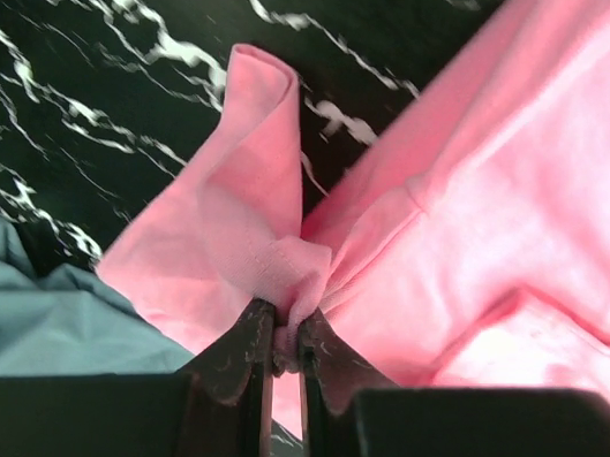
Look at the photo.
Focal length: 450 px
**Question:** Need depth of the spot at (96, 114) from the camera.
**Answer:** 23.8 centimeters, roughly.

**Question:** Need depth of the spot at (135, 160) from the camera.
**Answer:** 24.4 centimeters, roughly.

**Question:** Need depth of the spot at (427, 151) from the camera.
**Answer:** 17.4 centimeters, roughly.

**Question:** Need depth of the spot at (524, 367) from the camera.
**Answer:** 21.1 centimeters, roughly.

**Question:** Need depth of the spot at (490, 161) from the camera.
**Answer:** 17.5 centimeters, roughly.

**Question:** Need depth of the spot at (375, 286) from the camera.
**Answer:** 20.7 centimeters, roughly.

